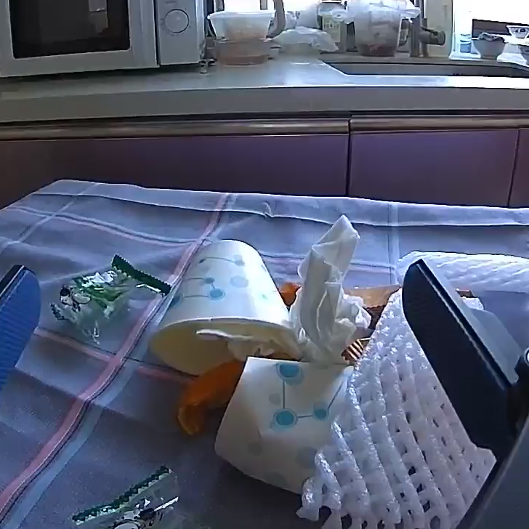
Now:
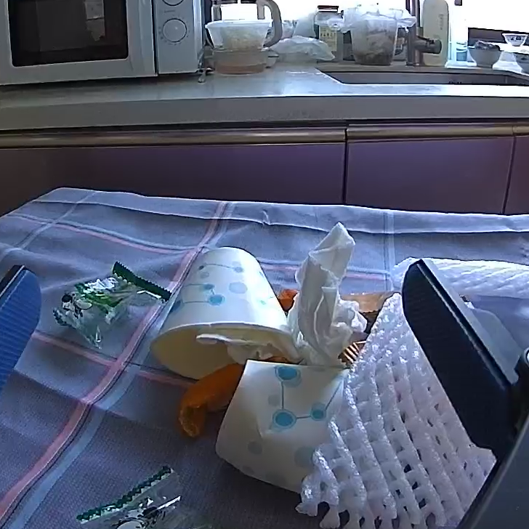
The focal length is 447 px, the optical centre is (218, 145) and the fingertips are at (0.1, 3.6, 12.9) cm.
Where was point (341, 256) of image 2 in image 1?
[345, 249]
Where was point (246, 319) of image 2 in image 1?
[247, 314]
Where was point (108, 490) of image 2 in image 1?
[105, 490]
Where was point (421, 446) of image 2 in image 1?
[426, 447]
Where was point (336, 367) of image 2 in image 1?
[339, 364]
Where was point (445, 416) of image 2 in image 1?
[451, 416]
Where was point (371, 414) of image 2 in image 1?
[375, 415]
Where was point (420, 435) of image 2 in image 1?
[425, 437]
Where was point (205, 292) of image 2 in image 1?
[205, 286]
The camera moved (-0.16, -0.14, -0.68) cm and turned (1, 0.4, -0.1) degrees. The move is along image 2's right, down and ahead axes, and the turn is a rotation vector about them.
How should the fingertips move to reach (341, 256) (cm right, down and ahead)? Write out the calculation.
In image 1: (345, 249)
Lens distortion: small
Corrected for the turn = (345, 249) rotated by (-1, -0.4, 0.1) degrees = (342, 257)
Parallax in x = 342 - 341 = 1 px, too small to triangulate
Estimated depth ~ 20.4 cm
Right of the camera ~ 5.9 cm
Down from the camera ~ 5.3 cm
From the fingertips = (right, down, depth) - fingertips = (5.9, 5.3, 20.4) - (0.1, 3.6, 12.9) = (5.8, 1.7, 7.5) cm
Is that point where the fingertips would close? no
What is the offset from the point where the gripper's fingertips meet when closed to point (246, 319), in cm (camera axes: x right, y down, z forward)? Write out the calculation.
In image 1: (247, 314)
Lens distortion: small
Corrected for the turn = (247, 314) rotated by (-1, -0.4, 0.1) degrees = (244, 323)
Parallax in y = 323 - 319 = 4 px, too small to triangulate
Estimated depth ~ 23.2 cm
Right of the camera ~ 1.5 cm
Down from the camera ~ 9.6 cm
From the fingertips = (right, down, depth) - fingertips = (1.5, 9.6, 23.2) - (0.1, 3.6, 12.9) = (1.4, 6.0, 10.3) cm
Is that point where the fingertips would close? no
